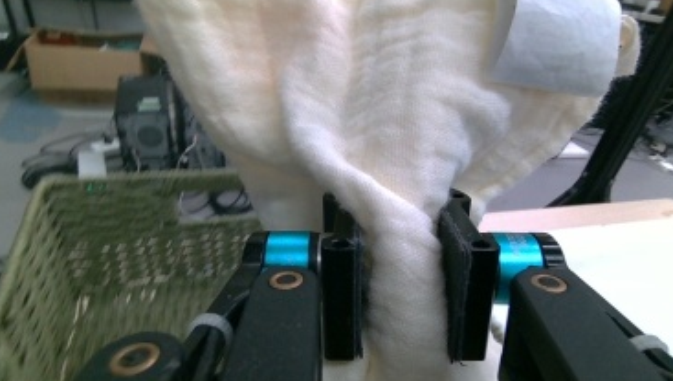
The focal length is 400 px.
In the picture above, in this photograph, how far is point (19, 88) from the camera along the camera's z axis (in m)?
2.253

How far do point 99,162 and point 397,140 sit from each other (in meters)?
1.594

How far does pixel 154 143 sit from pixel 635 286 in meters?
1.427

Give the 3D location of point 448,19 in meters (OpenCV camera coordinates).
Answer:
(0.029, -0.045, 0.104)

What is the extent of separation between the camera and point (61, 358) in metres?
0.294

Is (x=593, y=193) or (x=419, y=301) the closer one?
(x=419, y=301)

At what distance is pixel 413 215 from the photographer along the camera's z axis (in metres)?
0.093

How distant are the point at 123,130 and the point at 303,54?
4.822 ft

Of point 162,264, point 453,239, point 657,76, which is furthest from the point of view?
point 657,76

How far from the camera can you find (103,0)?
8.123ft

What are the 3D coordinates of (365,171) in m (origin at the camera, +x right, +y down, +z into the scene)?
(0.008, -0.005, 0.102)

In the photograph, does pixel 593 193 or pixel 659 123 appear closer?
pixel 593 193

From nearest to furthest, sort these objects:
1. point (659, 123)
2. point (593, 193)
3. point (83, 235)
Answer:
point (83, 235), point (593, 193), point (659, 123)

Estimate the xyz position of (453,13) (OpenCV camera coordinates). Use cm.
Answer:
(3.1, -4.6, 10.3)

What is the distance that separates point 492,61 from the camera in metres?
0.100

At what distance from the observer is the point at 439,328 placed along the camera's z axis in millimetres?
91

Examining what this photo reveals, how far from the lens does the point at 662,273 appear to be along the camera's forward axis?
19.37 inches

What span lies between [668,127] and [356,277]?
3.832 metres

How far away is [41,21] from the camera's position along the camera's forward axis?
8.042ft

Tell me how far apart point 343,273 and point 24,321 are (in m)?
0.231

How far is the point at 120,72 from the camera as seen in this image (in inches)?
84.12

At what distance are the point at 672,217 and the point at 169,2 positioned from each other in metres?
0.811

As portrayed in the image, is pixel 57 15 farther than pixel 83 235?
Yes
